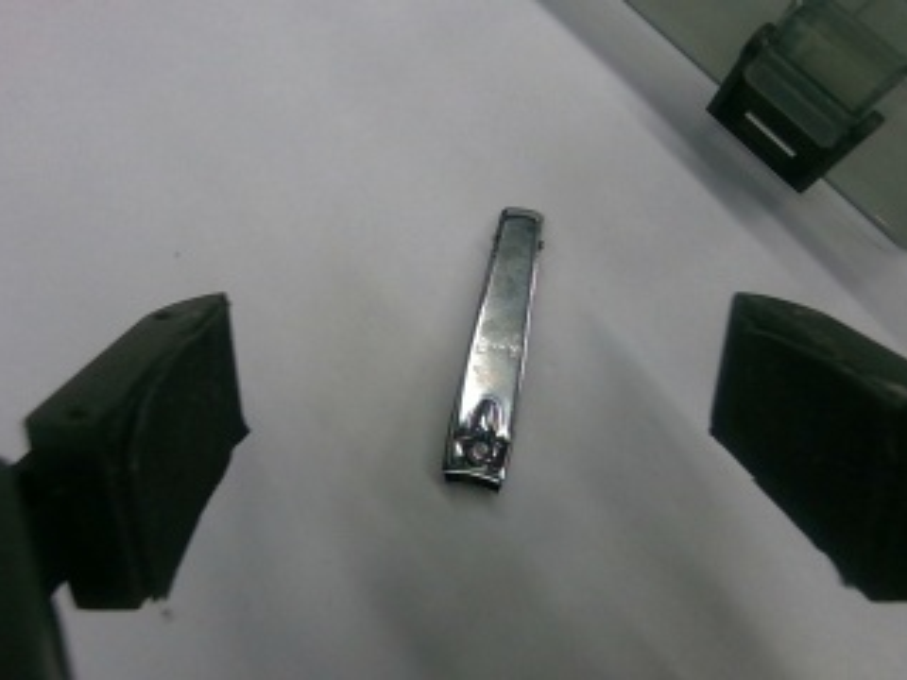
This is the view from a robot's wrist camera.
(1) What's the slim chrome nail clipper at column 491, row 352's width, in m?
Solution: Around 0.010 meters, I'd say.
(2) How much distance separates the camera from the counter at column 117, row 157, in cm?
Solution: Depth: 13.8 centimeters.
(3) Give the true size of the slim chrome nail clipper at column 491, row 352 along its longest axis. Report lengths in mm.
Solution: around 56 millimeters
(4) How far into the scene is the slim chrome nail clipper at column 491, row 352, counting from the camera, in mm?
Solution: Close to 119 millimeters.
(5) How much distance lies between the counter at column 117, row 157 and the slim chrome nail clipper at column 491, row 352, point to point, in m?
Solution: Somewhere around 0.095 meters.
